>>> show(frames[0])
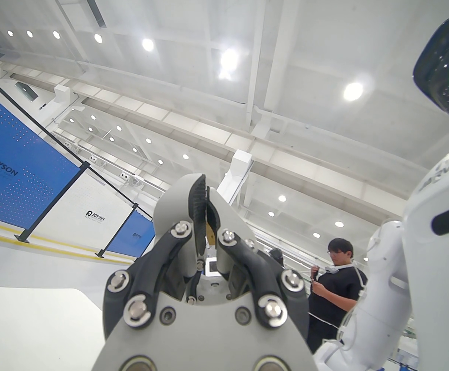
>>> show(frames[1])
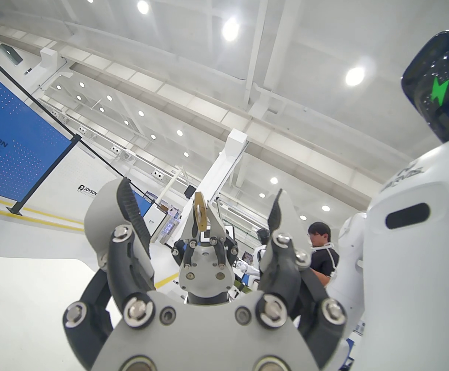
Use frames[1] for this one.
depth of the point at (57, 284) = 0.41 m
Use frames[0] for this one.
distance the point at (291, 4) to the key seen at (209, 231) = 3.52 m
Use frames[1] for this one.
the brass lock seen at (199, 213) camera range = 0.21 m
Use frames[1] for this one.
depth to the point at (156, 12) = 3.93 m
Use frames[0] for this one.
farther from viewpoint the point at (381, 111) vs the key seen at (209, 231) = the point at (381, 111)
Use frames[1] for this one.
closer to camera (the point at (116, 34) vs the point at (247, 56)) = the point at (247, 56)
